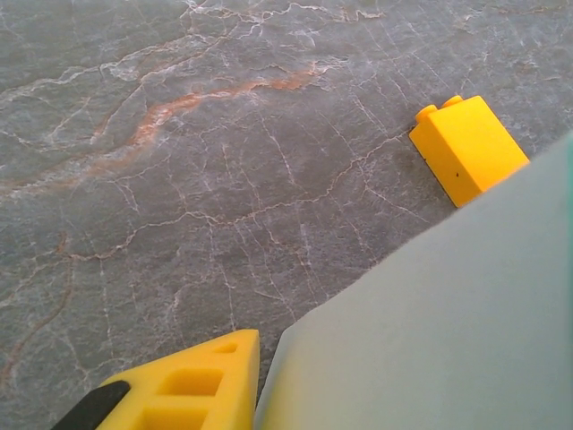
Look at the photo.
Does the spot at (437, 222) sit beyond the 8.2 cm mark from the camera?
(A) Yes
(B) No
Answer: A
